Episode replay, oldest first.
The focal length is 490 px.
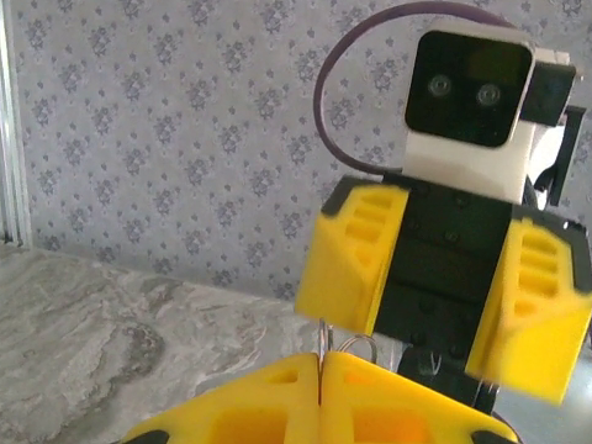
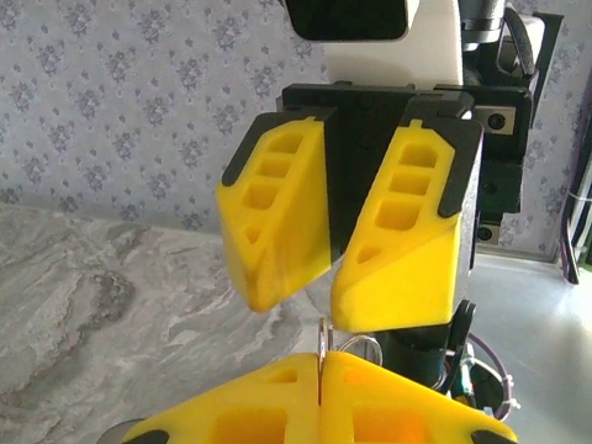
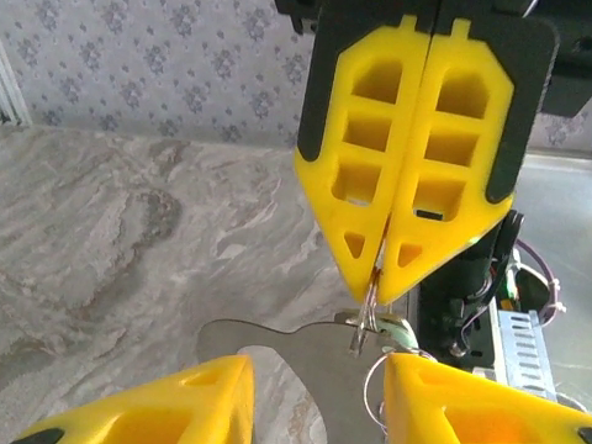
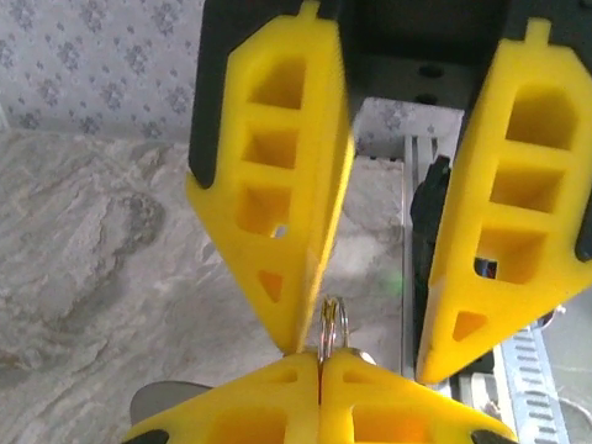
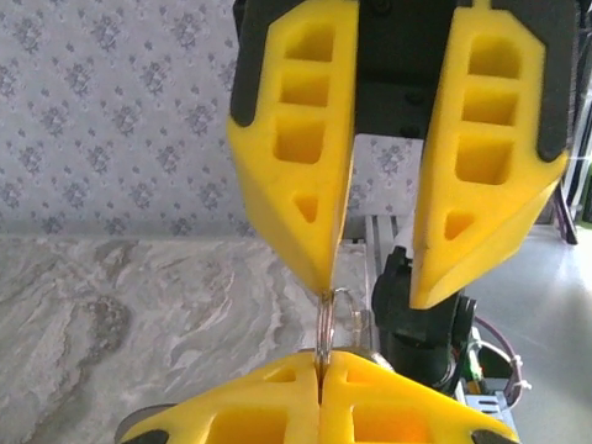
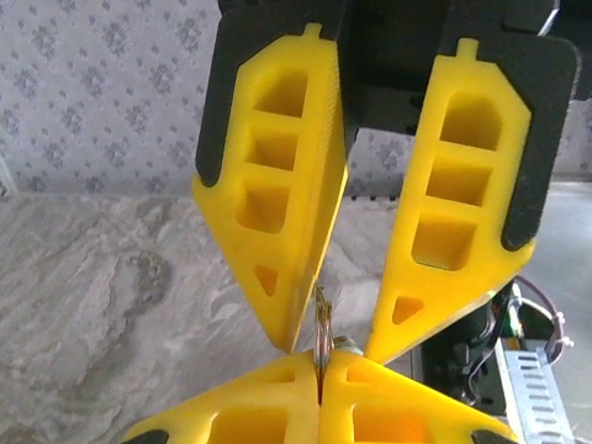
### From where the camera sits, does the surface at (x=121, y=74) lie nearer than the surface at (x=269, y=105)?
no

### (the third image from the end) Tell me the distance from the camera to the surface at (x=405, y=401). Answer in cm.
7.2 centimetres

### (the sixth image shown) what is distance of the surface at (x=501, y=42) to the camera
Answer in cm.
9.1 centimetres

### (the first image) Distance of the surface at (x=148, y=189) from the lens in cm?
85.6 centimetres

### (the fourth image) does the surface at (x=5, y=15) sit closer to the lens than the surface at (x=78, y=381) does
no

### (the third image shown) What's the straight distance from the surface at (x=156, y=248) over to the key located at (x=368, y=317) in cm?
48.7 centimetres

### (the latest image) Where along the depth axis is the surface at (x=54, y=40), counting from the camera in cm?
72.6 centimetres

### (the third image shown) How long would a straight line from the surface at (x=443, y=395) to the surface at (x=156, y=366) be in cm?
42.0 centimetres

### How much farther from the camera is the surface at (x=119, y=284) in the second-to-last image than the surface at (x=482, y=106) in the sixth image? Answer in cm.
56.9 centimetres

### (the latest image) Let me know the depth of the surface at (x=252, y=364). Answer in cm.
49.2 centimetres

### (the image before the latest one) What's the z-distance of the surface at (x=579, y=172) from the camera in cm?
67.3 centimetres

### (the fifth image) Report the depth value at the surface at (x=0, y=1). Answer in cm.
66.3 centimetres

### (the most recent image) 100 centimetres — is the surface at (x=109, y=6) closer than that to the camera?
yes

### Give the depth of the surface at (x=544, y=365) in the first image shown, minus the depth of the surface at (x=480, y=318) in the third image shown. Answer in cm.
-34.8 centimetres

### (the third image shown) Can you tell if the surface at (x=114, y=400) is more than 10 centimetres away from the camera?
no

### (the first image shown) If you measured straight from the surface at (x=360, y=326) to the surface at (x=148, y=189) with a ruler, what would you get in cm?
78.3 centimetres

